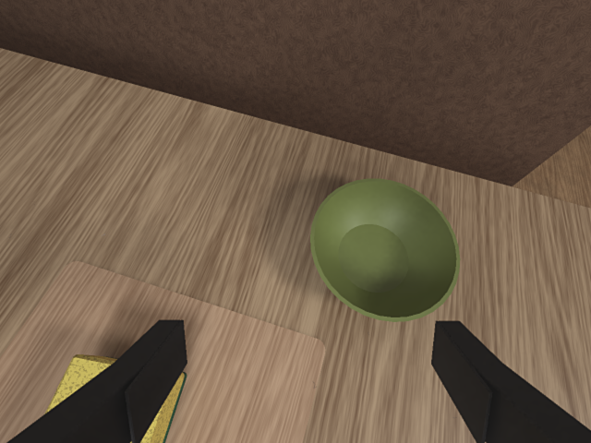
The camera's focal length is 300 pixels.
the point at 258,274 camera range (centimetres):
26
estimated depth of the bowl seen at 385,250 (centimetres):
27
the point at 260,175 distance from viewpoint (centimetres):
30
estimated depth of the point at 421,395 (centimetres):
22
